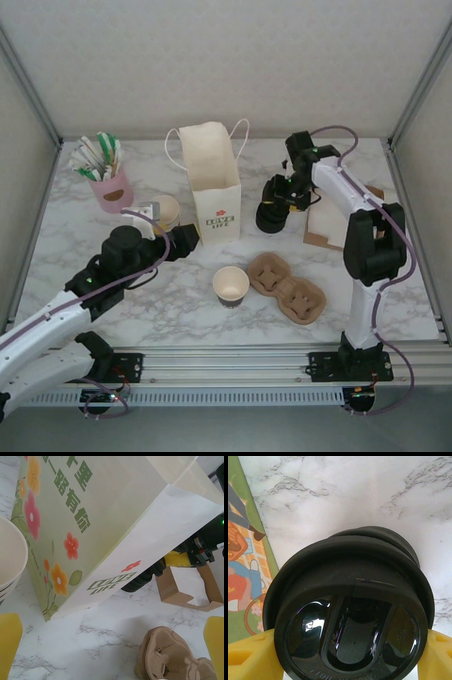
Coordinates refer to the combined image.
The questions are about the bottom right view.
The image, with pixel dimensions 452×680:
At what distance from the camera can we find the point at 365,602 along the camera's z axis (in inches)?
2.98

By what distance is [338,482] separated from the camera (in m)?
0.17

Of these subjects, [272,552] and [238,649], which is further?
[272,552]

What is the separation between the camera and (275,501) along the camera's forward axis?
194mm

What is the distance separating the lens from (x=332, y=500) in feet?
0.56

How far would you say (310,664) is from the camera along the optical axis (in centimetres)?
8.5

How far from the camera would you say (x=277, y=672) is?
8.5 centimetres

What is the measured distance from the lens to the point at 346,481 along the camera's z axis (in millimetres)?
162

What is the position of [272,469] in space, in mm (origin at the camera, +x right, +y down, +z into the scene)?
(-66, -98, 185)

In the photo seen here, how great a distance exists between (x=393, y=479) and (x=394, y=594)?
0.379 feet

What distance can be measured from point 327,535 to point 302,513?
0.112 feet

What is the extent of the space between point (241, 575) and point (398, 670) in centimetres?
15.5

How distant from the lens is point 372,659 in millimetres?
85

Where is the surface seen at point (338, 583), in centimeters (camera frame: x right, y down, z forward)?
(-0.1, 0.6, 6.9)

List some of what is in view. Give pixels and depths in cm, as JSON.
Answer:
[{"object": "black lid", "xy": [349, 610], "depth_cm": 7.7}]

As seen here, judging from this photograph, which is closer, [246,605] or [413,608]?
[413,608]

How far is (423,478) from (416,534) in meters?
0.04

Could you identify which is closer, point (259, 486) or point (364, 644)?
point (364, 644)
